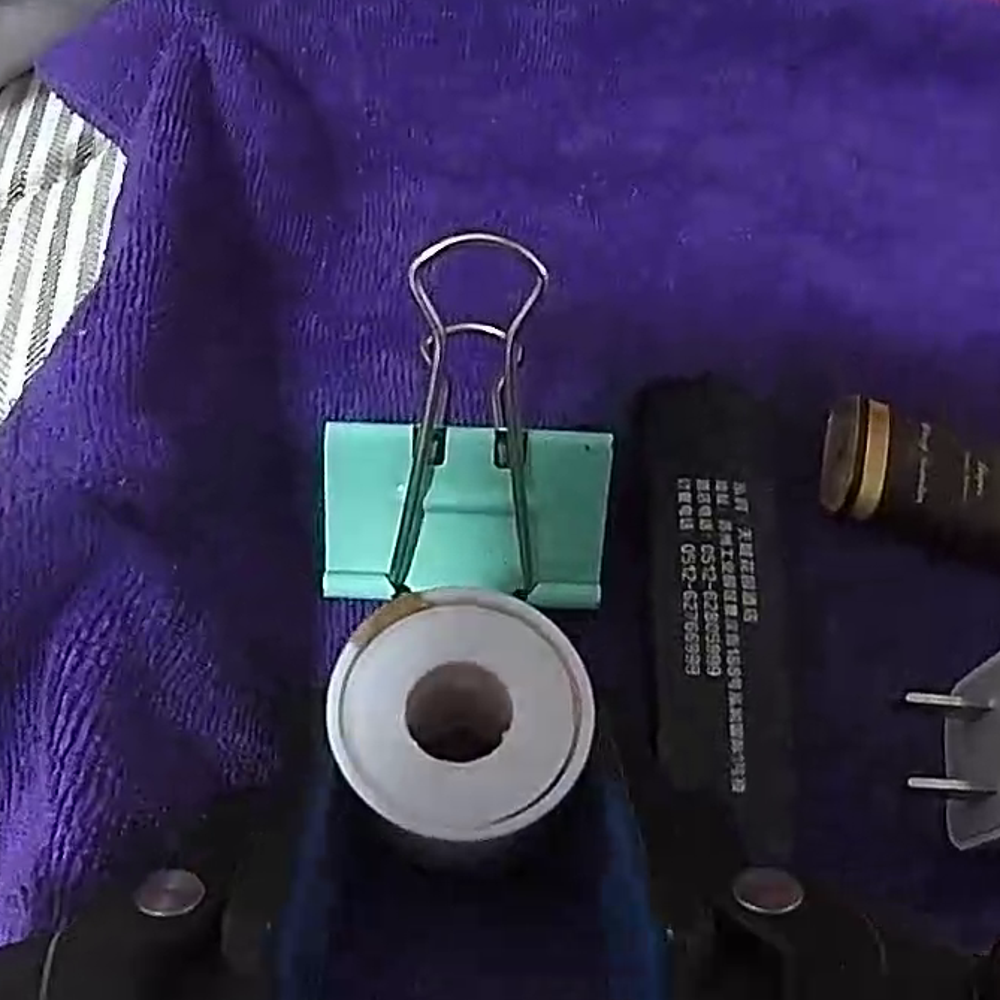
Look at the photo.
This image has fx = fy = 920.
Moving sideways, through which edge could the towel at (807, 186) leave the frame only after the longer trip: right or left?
Left
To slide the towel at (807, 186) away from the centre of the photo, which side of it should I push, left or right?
Left
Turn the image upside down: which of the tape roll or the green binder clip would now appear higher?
The tape roll
